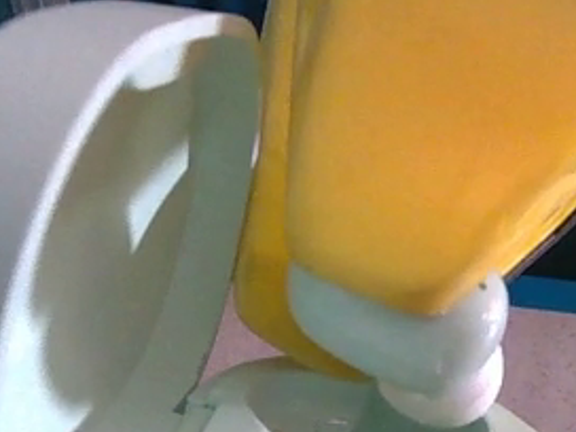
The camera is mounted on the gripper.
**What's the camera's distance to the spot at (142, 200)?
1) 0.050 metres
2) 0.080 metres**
2) 0.080 metres

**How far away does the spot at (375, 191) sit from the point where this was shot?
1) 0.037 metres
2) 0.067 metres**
2) 0.067 metres

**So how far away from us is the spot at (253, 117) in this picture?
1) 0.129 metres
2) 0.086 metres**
2) 0.086 metres

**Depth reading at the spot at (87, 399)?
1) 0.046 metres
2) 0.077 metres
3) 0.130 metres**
2) 0.077 metres

